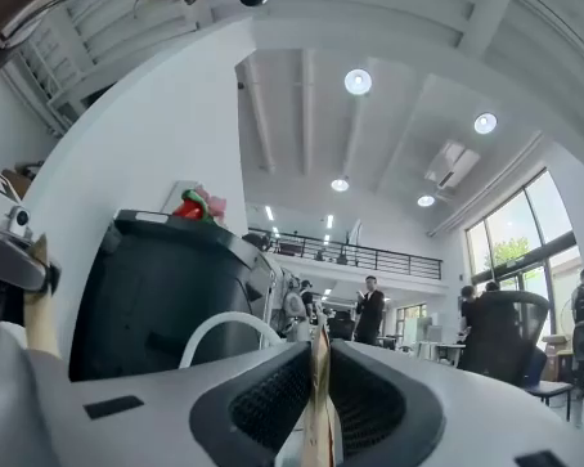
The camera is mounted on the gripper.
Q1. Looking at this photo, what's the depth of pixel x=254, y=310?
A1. 0.61 m

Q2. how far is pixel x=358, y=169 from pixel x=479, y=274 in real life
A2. 5.06 m

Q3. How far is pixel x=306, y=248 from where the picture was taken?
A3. 6.75 m

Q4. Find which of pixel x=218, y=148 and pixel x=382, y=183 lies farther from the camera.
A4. Pixel x=382, y=183

